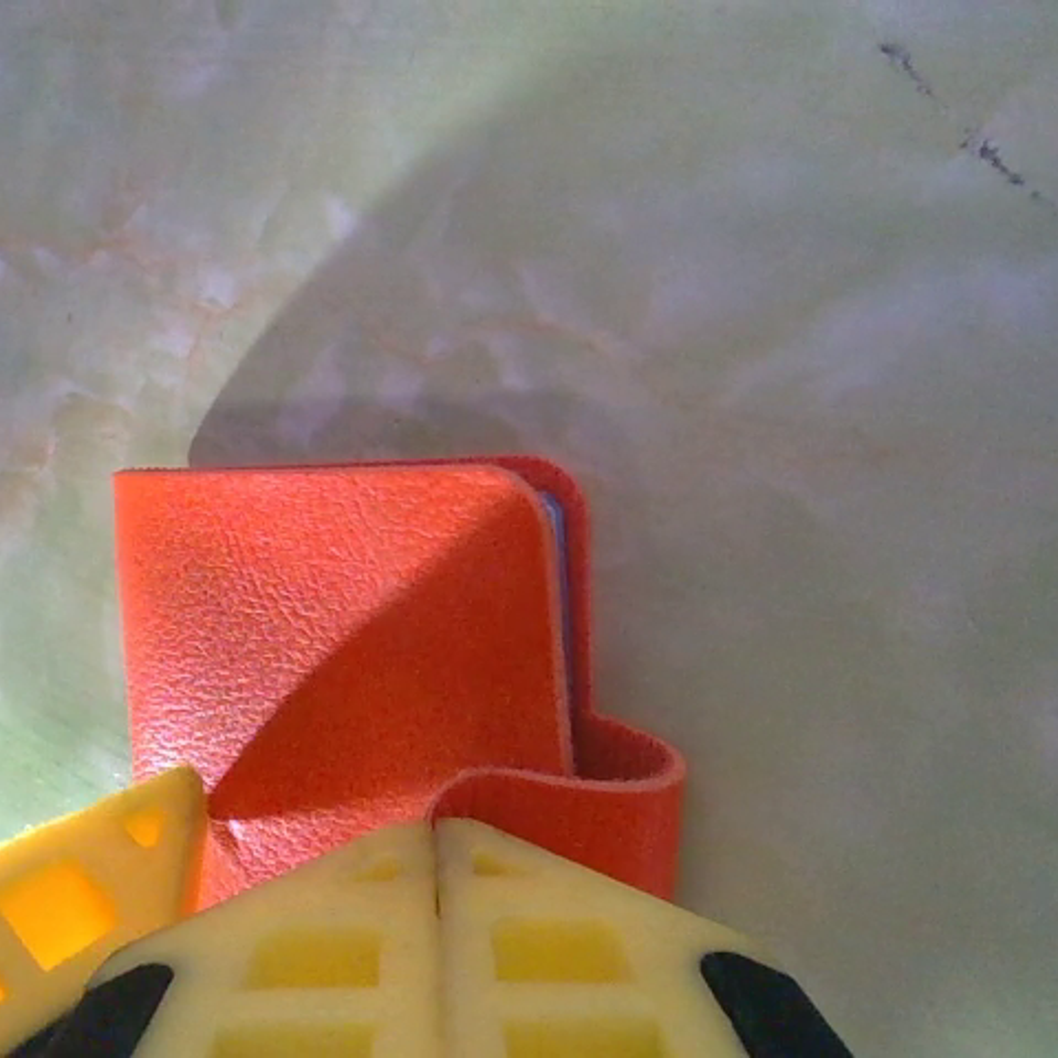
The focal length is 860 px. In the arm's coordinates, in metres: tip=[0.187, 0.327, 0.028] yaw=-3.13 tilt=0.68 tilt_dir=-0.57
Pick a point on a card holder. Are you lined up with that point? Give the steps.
Card holder: pixel (338, 640)
Where the gripper would land if lowered straight down: (515, 809)
Gap right in the image ~ -0.015 m
Gap up in the image ~ 0.023 m
Image right, in the arm's axes = (cos(yaw), sin(yaw)) = (cos(-3.13), sin(-3.13)) = (-1.000, -0.012)
Image up, in the arm's axes = (-sin(yaw), cos(yaw)) = (0.012, -1.000)
Move = gap right * image right + gap up * image up = -0.015 * (-1.000, -0.012) + 0.023 * (0.012, -1.000) = (0.015, -0.023) m
Goal = tip + move = (0.187, 0.327) + (0.015, -0.023) = (0.202, 0.304) m
Length of the move = sqrt(0.015**2 + (-0.023)**2) = 0.027 m
Lined up (within 0.02 m)? 0.027 >= 0.02, so no
